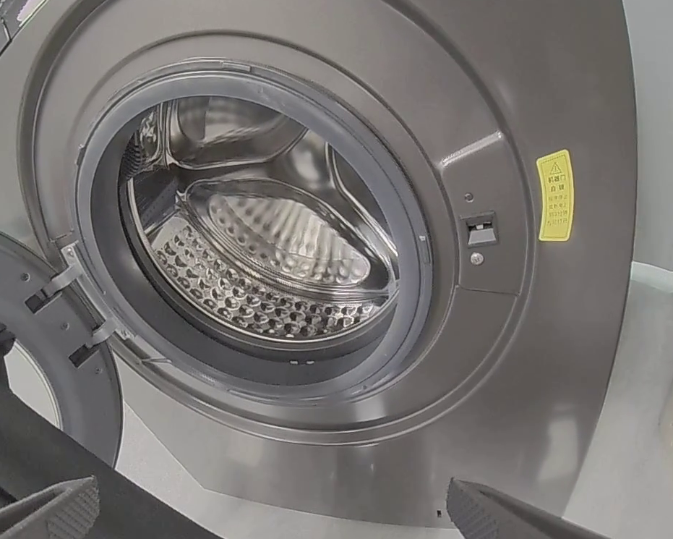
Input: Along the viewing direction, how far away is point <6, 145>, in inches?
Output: 10.5in
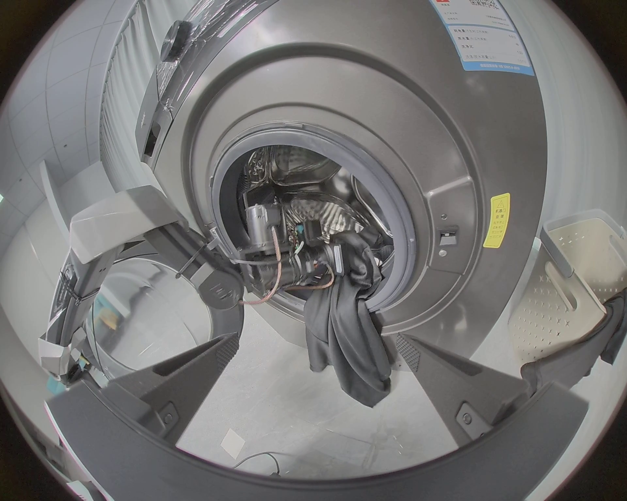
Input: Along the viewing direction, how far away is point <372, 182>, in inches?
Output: 5.6in
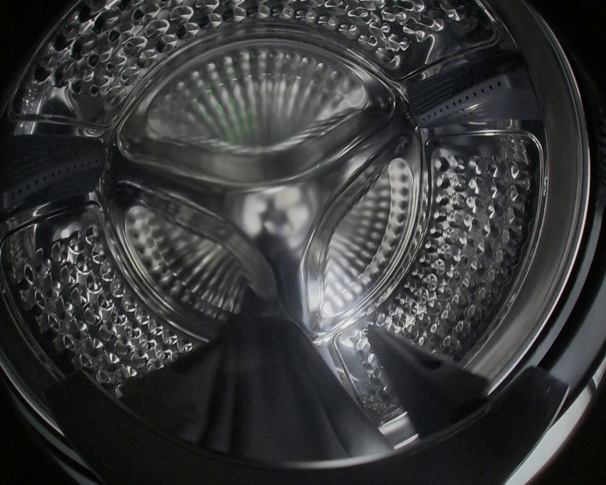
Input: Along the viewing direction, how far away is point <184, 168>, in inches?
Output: 5.9in
